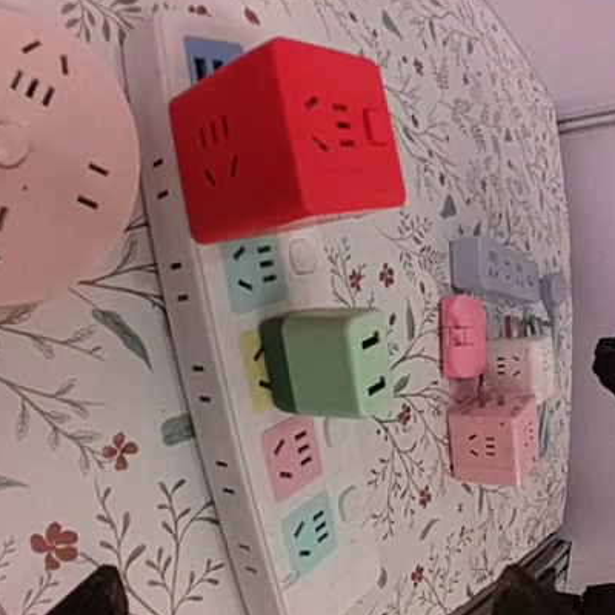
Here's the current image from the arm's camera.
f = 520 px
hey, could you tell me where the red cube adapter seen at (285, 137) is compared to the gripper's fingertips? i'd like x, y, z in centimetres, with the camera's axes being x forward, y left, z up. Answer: (5.7, 0.7, 11.0)
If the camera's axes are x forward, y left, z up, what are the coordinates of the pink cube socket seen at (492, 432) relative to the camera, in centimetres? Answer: (37.8, -14.0, -7.8)
